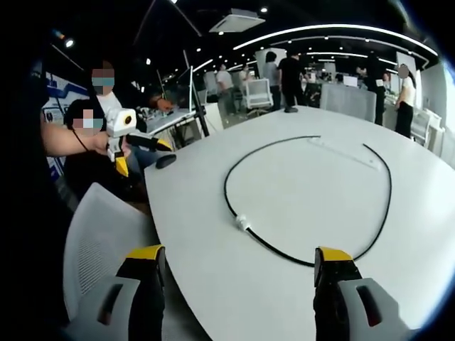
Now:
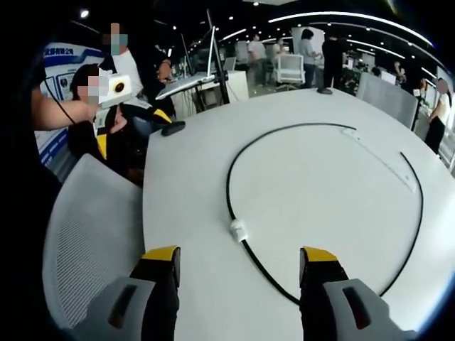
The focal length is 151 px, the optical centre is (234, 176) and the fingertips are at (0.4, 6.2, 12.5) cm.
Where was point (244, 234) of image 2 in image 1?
[246, 223]
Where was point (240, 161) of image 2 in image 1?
[232, 177]
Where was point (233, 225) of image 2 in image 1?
[237, 219]
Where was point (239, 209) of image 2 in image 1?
[238, 209]
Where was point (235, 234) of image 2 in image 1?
[240, 226]
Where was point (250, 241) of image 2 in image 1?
[253, 228]
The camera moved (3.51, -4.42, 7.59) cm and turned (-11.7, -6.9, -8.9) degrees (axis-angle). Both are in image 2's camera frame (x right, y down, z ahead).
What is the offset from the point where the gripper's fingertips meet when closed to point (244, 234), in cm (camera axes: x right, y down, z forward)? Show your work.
Same point in image 1: (246, 223)
Lens distortion: small
Without the rotation = (246, 223) rotated by (11.7, 6.9, 8.9) degrees = (259, 194)
Parallax in y = 194 - 234 = -40 px
Pixels from centre = 194 - 176 = 18 px
Depth = (focal length × move down - pixels from centre × move ahead) / parallax = (151 × (-4.42) - 18 × 7.59) / (-40) = (-667.42 - 136.62) / (-40) = -804.04 / (-40) = 20.1 cm
Right of the camera ≈ 1.4 cm
Down from the camera ≈ 8.1 cm
Offset = (right, down, depth) - fingertips = (1.4, 8.1, 20.1) - (0.4, 6.2, 12.5) = (1.0, 1.9, 7.6) cm
Between the fingers? no
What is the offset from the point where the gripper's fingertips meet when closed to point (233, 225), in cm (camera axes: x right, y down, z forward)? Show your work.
Same point in image 1: (237, 219)
Lens distortion: small
Without the rotation = (237, 219) rotated by (11.7, 6.9, 8.9) degrees = (251, 189)
Parallax in y = 189 - 225 = -36 px
Pixels from centre = 189 - 176 = 13 px
Depth = (focal length × move down - pixels from centre × move ahead) / parallax = (151 × (-4.42) - 13 × 7.59) / (-36) = (-667.42 - 98.67) / (-36) = -766.09 / (-36) = 21.3 cm
Right of the camera ≈ -0.1 cm
Down from the camera ≈ 7.2 cm
Offset = (right, down, depth) - fingertips = (-0.1, 7.2, 21.3) - (0.4, 6.2, 12.5) = (-0.5, 1.0, 8.8) cm
Between the fingers? no
